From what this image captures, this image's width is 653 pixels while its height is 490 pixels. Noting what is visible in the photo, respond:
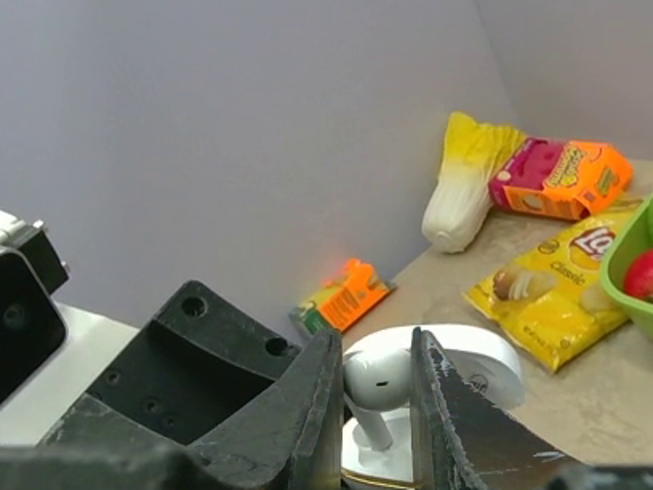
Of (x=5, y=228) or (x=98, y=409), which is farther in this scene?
(x=5, y=228)

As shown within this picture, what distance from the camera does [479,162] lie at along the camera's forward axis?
0.846 metres

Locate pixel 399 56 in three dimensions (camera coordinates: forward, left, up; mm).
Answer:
(860, -100, 256)

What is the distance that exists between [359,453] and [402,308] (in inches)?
25.69

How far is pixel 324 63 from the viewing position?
0.817 meters

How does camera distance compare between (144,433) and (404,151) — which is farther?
(404,151)

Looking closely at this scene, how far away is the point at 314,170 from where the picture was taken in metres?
0.844

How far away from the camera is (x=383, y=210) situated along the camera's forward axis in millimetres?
902

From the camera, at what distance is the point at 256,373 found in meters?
0.198

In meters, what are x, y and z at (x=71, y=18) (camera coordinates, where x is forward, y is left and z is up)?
(0.687, 0.265, 0.236)

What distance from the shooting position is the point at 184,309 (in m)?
0.215

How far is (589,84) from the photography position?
804mm

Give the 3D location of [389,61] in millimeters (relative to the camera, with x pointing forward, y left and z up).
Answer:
(855, -86, 247)

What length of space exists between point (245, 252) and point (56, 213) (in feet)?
0.735

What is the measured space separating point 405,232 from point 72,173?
0.449 m

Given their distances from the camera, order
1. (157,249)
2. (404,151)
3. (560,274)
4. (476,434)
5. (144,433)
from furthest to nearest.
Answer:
(404,151) → (157,249) → (560,274) → (144,433) → (476,434)

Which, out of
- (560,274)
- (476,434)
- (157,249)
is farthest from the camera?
(157,249)

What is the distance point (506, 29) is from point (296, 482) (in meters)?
0.909

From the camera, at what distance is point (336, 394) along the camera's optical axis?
0.330 feet

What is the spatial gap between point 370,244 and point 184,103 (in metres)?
0.317

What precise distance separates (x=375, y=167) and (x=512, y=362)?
2.443 feet

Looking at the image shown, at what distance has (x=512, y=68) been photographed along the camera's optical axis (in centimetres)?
90.8
